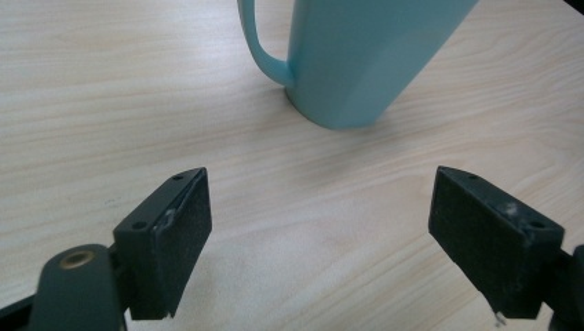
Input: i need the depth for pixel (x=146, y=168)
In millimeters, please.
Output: 149 mm
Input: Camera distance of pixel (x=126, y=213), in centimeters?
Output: 13.5 cm
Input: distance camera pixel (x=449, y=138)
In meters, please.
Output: 0.216 m
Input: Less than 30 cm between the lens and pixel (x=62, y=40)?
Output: yes
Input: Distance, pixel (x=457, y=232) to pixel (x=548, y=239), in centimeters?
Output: 2.3 cm
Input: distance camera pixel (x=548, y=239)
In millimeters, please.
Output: 61 mm
